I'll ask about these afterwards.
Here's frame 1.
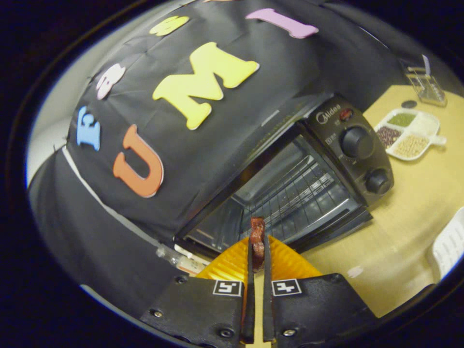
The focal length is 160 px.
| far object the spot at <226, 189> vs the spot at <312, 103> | the spot at <226, 189> |
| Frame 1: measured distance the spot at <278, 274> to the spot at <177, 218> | 67 cm |
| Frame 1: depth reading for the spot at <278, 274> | 7 cm |
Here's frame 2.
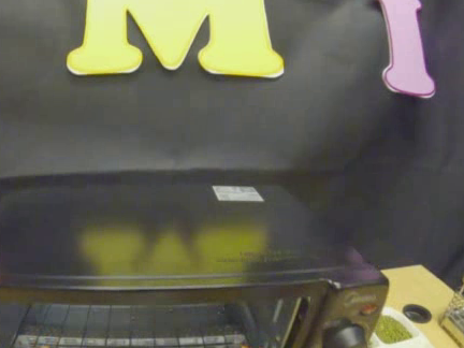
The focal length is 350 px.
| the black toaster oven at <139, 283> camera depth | 19 cm |
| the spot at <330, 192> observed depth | 65 cm |
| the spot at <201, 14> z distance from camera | 52 cm |
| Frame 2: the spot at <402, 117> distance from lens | 67 cm |
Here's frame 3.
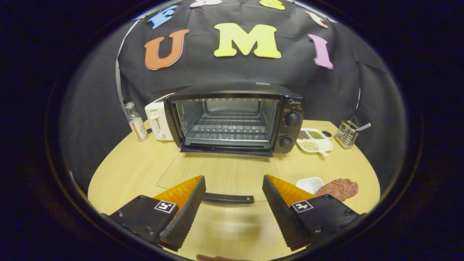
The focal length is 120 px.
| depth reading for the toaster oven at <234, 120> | 43 cm |
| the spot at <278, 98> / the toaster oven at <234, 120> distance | 23 cm |
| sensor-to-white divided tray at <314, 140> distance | 37 cm |
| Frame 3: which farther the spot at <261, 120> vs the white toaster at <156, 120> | the spot at <261, 120> |
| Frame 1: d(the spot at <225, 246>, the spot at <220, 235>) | 3 cm |
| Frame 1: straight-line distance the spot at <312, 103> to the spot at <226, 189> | 14 cm |
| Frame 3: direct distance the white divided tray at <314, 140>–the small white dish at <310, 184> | 24 cm |
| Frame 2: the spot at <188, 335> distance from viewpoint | 33 cm |
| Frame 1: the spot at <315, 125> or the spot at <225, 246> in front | the spot at <315, 125> |
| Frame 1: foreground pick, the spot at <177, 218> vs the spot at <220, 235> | the spot at <220, 235> |
